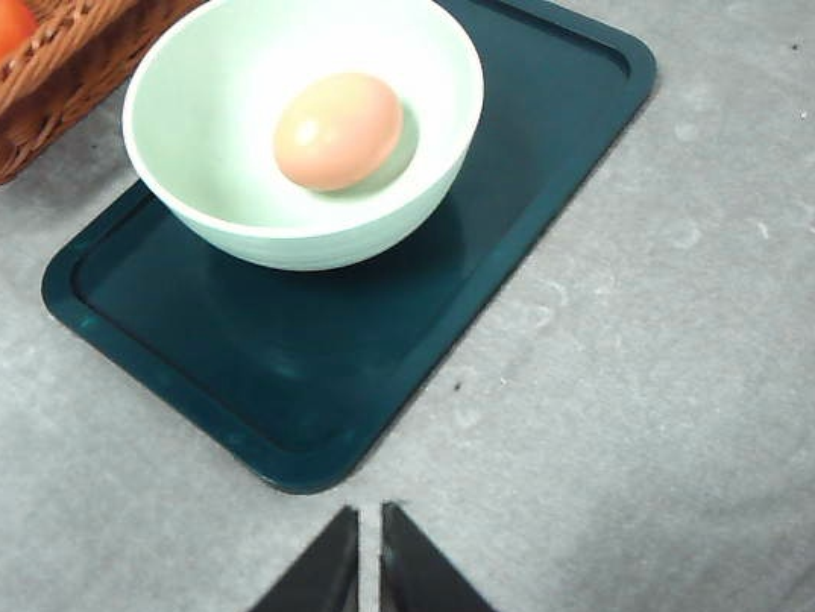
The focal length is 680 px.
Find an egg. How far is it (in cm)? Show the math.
Position in the image: (336, 131)
Opposite edges: (282, 173), (392, 90)
Span in the image = sqrt((392 - 282)^2 + (173 - 90)^2) = 138 px
True span: about 5.6 cm
Depth = focal length * true span / span in the image = 680 * 5.6 / 138 = 27.6 cm
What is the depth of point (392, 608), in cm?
9.9
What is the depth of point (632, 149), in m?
0.312
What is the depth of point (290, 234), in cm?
23.0
